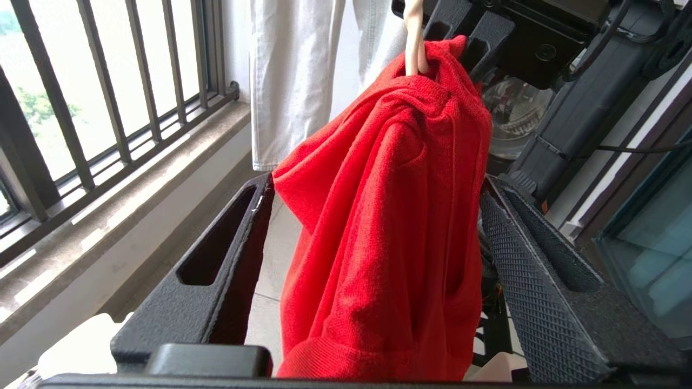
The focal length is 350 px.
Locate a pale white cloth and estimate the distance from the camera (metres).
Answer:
(303, 76), 0.793 metres

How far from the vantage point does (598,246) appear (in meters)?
1.43

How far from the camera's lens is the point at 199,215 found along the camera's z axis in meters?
1.28

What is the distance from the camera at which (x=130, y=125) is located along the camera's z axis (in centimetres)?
100.1

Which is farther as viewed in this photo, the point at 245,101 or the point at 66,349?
the point at 245,101

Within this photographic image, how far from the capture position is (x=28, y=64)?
2.260 feet

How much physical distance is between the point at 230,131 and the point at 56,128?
58.6cm

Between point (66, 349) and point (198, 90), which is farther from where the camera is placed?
point (198, 90)

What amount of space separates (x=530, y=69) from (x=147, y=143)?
1.09 m

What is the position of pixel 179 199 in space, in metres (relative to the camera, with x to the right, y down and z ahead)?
(-0.530, -0.002, 1.114)

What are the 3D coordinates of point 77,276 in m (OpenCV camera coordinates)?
(-0.601, 0.172, 0.781)

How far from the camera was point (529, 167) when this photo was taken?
1.356ft

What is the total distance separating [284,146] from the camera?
92.3 centimetres

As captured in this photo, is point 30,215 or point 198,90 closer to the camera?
point 30,215

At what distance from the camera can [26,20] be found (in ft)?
2.09

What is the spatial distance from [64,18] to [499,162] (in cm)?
144.1

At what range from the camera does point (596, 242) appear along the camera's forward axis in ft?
4.71

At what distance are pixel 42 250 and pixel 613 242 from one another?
1.88 m
